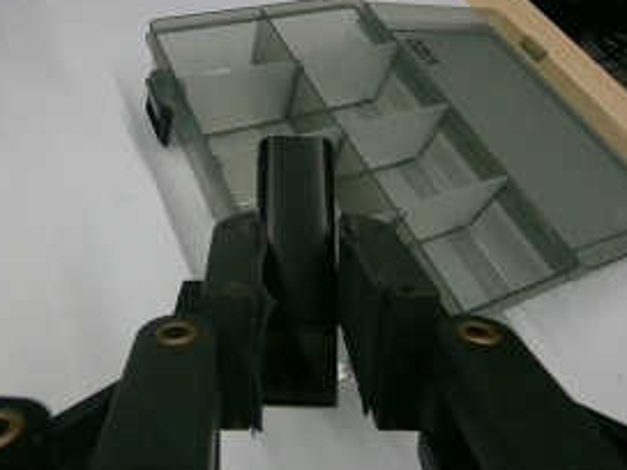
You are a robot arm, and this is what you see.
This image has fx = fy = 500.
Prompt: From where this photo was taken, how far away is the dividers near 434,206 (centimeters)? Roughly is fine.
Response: 23 cm

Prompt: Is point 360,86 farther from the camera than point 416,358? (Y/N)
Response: Y

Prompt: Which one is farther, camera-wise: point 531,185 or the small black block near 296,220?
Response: Point 531,185

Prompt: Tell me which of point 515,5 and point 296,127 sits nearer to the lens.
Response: Point 296,127

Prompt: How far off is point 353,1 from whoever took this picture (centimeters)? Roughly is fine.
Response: 30 cm

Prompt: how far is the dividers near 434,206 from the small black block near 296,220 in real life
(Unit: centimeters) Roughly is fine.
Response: 15 cm

